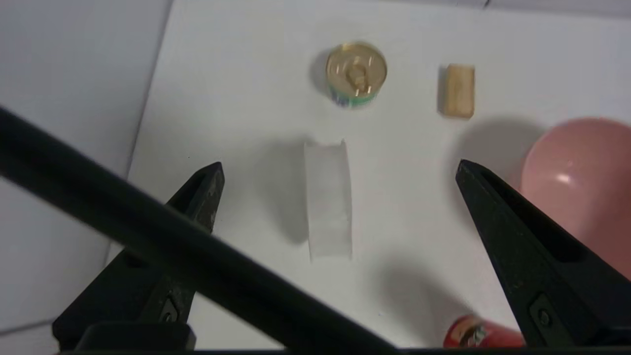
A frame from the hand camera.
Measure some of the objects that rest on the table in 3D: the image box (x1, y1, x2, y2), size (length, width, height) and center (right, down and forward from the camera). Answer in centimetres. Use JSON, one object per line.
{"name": "white rectangular block", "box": [305, 141, 352, 260], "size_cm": [9.0, 3.6, 8.4], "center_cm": [1.1, 2.7, 29.6]}
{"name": "small tin can", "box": [326, 42, 387, 107], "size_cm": [6.8, 6.4, 3.7], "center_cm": [4.4, -10.9, 35.8]}

